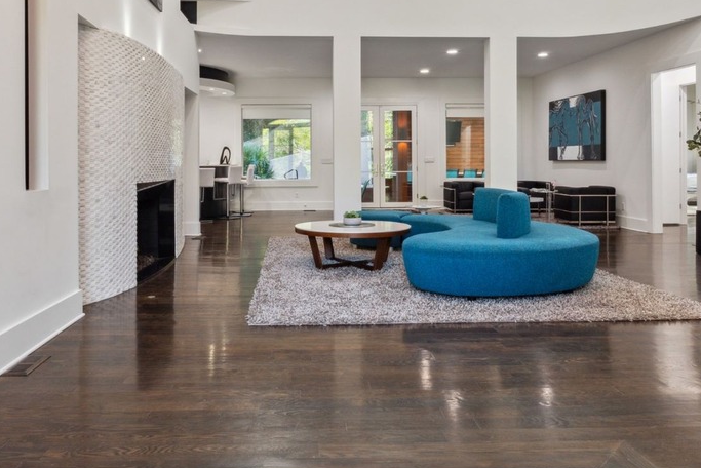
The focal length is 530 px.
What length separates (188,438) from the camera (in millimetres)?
2118

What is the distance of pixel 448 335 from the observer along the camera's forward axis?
3.53 metres

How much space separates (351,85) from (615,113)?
450cm

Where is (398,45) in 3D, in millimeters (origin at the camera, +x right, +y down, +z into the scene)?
(731, -2963, 8171)

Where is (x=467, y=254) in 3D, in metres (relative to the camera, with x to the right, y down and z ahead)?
(0.87, 0.13, 4.23)

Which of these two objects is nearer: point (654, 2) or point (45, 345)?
point (45, 345)

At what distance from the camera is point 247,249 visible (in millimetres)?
6605

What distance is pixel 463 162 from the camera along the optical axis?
1198 cm

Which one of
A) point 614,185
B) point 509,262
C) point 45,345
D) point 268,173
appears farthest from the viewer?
point 268,173

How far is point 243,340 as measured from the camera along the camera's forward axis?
331 centimetres

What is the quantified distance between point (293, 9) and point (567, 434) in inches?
254

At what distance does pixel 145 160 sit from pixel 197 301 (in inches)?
56.8

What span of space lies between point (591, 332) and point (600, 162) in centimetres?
660

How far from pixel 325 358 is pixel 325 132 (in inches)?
350

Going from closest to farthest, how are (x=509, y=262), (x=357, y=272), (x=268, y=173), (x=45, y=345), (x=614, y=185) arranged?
(x=45, y=345) < (x=509, y=262) < (x=357, y=272) < (x=614, y=185) < (x=268, y=173)

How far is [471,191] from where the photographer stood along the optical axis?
10.2m

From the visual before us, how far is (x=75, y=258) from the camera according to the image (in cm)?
368

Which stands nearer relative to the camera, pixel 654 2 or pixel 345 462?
pixel 345 462

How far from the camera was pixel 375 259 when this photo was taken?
534 cm

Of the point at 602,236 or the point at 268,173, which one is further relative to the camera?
the point at 268,173

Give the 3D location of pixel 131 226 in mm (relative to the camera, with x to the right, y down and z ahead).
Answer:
(-1885, -74, 4442)

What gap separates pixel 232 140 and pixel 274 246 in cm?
516

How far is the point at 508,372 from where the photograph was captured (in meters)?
2.92
